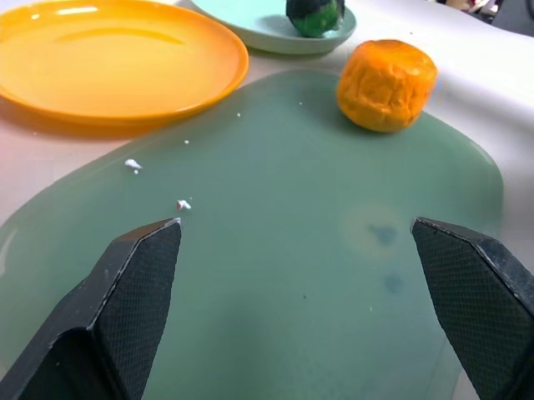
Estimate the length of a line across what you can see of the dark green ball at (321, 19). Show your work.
Physical span ≈ 5.2 cm
Edge pixels: (289, 19), (339, 19)
Apparent span = 339 − 289 = 50 px
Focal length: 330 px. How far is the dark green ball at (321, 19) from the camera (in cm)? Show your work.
Distance from the camera = focal length × physical span ÷ apparent span = 330 × 5.2 ÷ 50 = 34.3 cm
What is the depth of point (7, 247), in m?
0.154
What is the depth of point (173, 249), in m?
0.095
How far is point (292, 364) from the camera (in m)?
0.138
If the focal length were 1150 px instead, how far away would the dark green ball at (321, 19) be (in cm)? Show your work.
Distance from the camera = focal length × physical span ÷ apparent span = 1150 × 5.2 ÷ 50 = 119.6 cm
